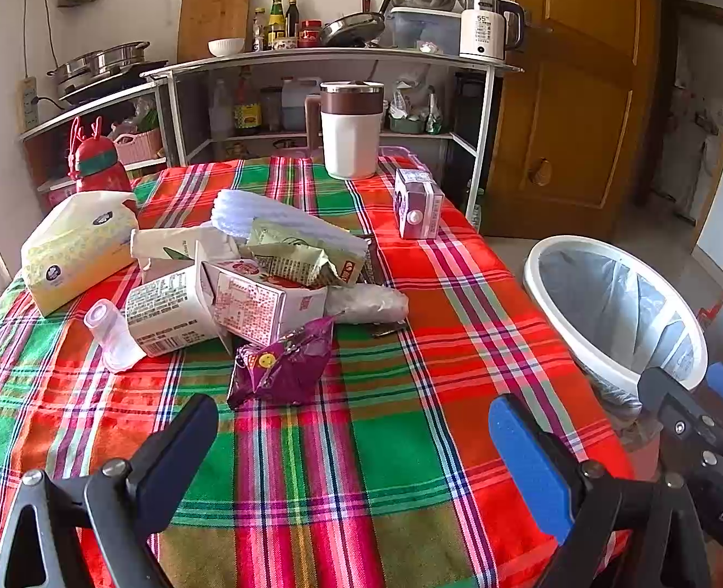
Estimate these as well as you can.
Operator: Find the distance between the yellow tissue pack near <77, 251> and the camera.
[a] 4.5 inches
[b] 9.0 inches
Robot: [b] 9.0 inches
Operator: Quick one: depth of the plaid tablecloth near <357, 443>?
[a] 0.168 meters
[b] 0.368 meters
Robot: [a] 0.168 meters
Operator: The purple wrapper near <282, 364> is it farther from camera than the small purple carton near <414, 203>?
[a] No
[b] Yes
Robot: [a] No
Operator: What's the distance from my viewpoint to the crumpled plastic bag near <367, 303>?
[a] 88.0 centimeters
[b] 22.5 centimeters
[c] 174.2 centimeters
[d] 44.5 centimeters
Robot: [b] 22.5 centimeters
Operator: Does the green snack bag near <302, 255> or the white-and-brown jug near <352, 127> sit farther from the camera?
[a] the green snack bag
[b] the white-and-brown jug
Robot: [b] the white-and-brown jug
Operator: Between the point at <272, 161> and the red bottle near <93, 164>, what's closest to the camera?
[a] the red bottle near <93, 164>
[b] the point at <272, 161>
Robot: [a] the red bottle near <93, 164>
